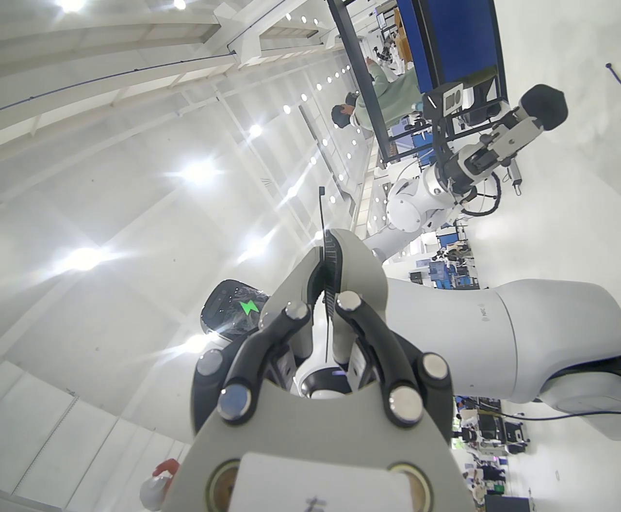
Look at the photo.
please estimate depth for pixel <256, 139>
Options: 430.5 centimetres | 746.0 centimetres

430.5 centimetres

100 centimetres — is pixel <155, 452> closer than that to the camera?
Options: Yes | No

No

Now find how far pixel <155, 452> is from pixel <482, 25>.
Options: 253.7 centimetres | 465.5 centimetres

465.5 centimetres

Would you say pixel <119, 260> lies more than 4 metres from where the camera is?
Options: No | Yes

No

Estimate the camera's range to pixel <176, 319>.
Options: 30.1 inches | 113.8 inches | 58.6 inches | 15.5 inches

113.8 inches

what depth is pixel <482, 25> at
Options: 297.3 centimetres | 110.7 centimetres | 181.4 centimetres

110.7 centimetres

